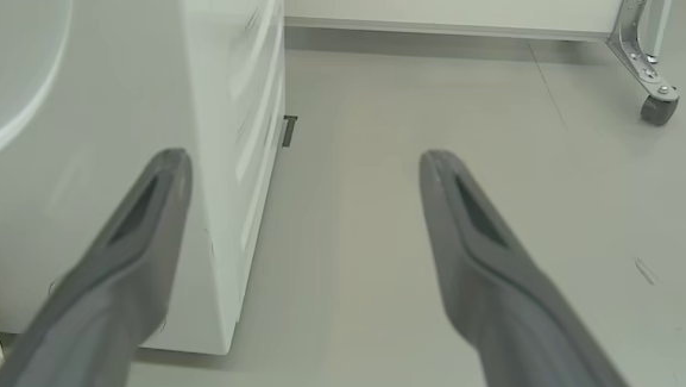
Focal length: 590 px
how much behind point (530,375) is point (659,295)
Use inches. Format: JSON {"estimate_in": 23.8}
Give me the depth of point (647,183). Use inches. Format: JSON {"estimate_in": 32.7}
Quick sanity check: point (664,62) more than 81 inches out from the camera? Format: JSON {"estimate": false}
